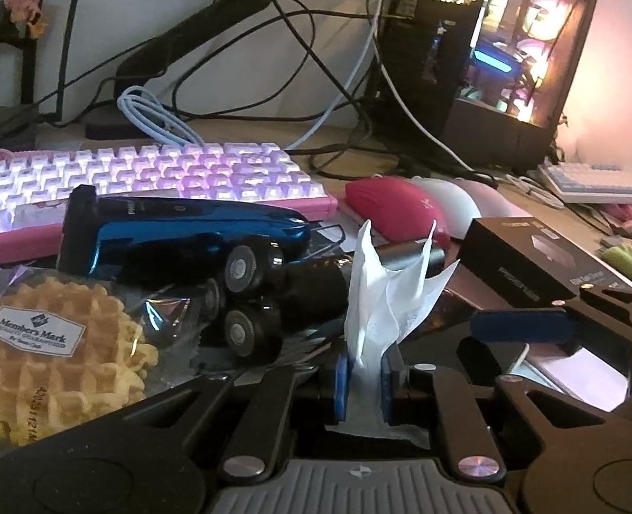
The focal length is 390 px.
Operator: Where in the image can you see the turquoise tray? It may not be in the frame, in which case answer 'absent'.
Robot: absent
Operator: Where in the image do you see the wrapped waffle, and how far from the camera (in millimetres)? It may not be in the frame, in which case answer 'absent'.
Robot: (50, 361), 115 mm
